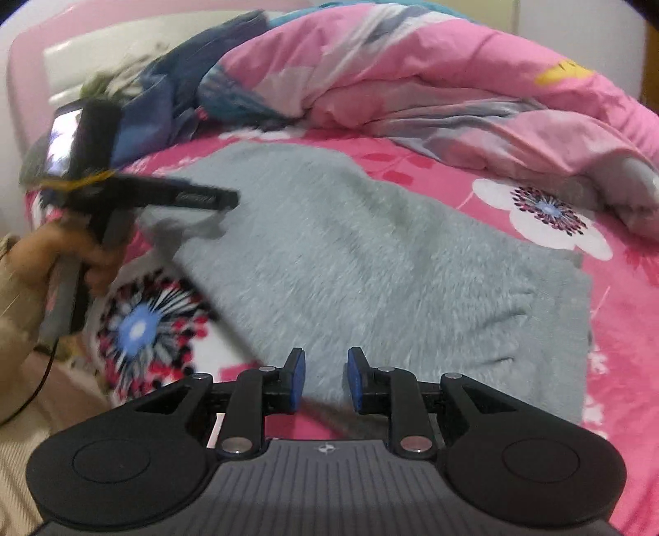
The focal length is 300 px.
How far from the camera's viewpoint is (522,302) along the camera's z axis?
0.165 meters

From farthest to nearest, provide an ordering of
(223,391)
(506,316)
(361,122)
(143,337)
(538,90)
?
(361,122) > (538,90) > (143,337) > (506,316) > (223,391)

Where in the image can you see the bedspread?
[618, 330]

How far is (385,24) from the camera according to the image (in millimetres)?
376

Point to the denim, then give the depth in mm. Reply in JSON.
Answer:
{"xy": [165, 95], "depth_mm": 439}

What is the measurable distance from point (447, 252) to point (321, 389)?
141 millimetres

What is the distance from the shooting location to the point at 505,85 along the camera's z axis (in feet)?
1.228

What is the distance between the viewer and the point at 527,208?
363 millimetres

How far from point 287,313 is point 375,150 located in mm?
393

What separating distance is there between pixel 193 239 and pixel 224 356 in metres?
0.110

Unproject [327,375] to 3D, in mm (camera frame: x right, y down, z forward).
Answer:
(0, 49, 156)

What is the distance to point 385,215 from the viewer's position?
0.278 meters

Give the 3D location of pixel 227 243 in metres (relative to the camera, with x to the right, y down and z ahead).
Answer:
(-0.082, -0.031, 0.243)

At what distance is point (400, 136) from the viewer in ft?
1.654

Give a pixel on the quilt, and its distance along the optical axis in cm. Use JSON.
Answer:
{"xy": [412, 74], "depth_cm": 42.0}

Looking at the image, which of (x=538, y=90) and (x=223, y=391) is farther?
(x=538, y=90)

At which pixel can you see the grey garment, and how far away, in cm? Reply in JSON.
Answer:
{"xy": [371, 256], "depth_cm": 22.8}

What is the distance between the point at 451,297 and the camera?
184mm

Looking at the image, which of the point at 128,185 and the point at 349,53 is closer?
the point at 128,185

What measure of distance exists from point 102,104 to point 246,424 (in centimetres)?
21.0

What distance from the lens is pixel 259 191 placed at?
0.318m
